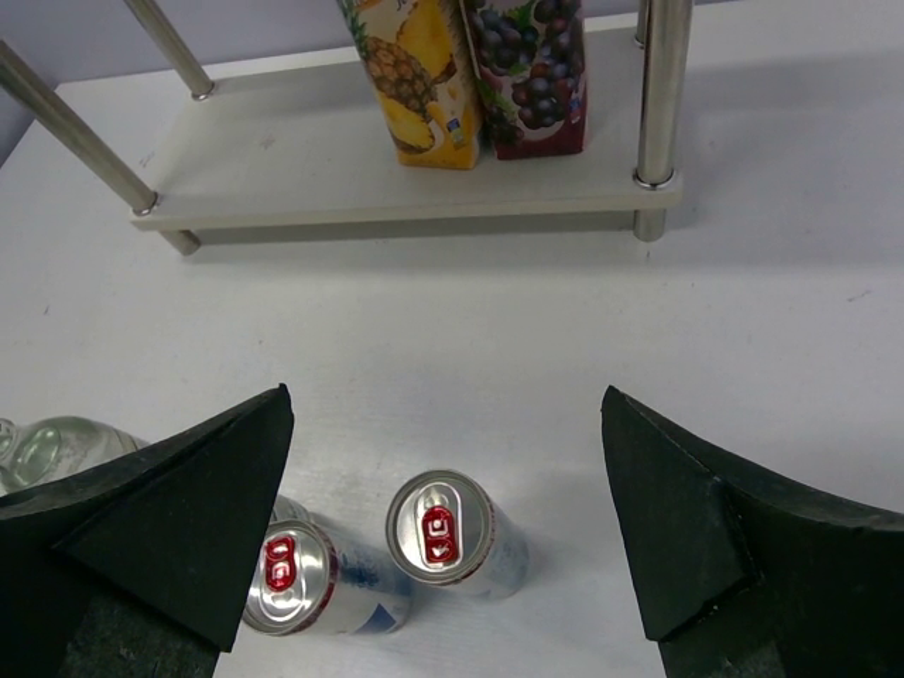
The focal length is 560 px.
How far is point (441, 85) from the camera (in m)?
0.39
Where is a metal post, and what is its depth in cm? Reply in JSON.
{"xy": [180, 50], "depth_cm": 55.3}
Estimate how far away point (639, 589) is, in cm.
11.5
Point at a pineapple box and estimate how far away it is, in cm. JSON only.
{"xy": [410, 41], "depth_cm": 35.7}
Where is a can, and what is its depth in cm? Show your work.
Pixel: (449, 537)
Edge pixels: (448, 584), (472, 480)
Size in pixels = √((472 − 448)² + (584 − 480)²) = 107 px
True size ≈ 4.7 cm
Depth = focal length × true size ÷ size in pixels = 560 × 4.7 ÷ 107 = 24.6 cm
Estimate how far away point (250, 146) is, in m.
0.53
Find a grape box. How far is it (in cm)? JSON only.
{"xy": [526, 43], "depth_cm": 35.2}
